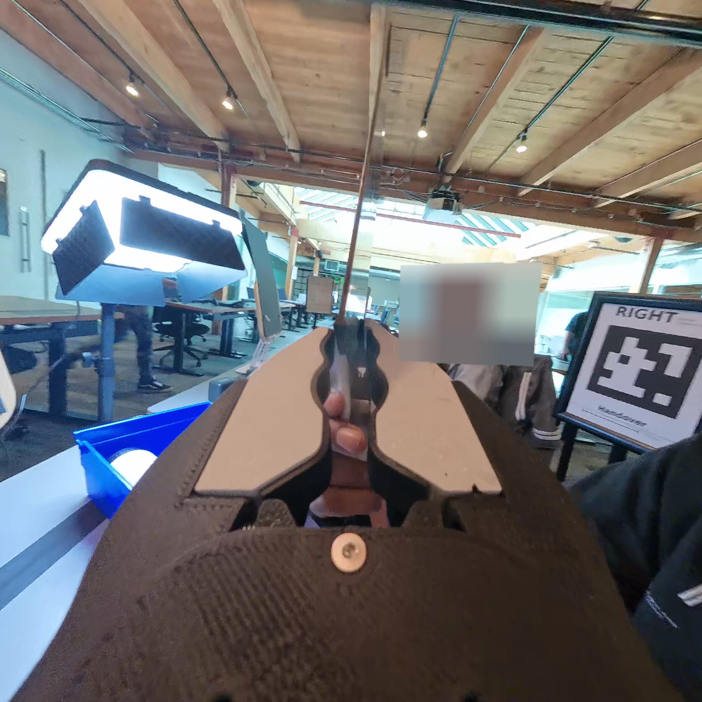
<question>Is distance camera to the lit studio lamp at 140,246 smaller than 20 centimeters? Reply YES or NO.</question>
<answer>NO</answer>
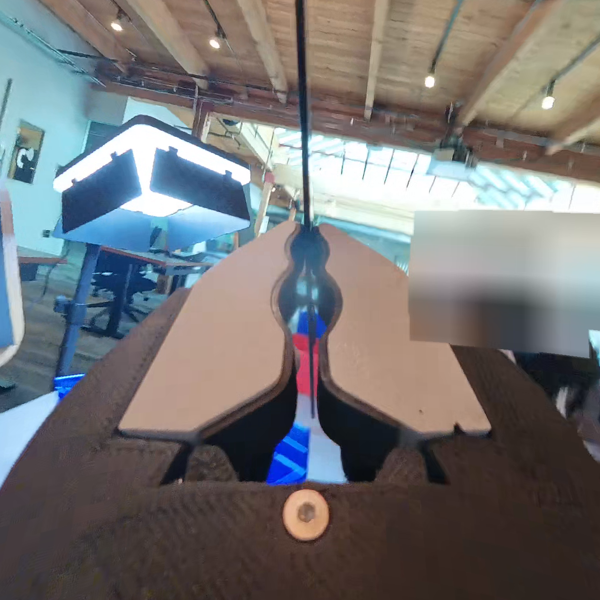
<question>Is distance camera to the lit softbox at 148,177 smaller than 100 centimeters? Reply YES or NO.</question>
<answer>YES</answer>
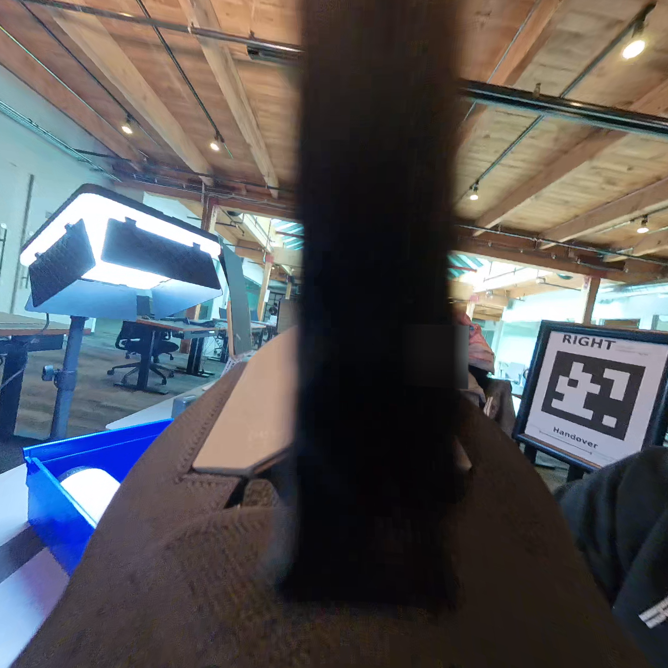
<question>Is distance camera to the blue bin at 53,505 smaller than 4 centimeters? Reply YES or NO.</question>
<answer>NO</answer>
